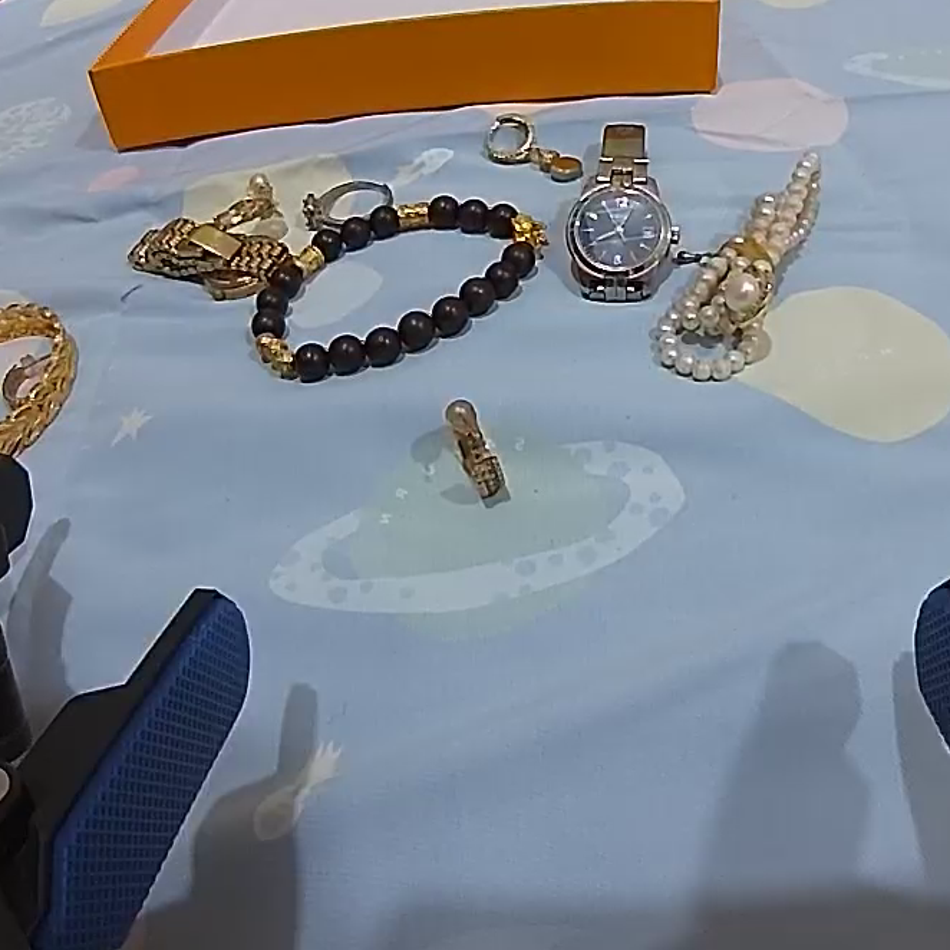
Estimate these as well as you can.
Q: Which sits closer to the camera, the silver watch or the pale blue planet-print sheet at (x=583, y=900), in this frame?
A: Going with the pale blue planet-print sheet.
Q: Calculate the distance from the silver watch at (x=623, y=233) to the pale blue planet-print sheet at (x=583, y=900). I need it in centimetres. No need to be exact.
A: Around 14 cm.
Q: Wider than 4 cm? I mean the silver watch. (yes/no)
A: No.
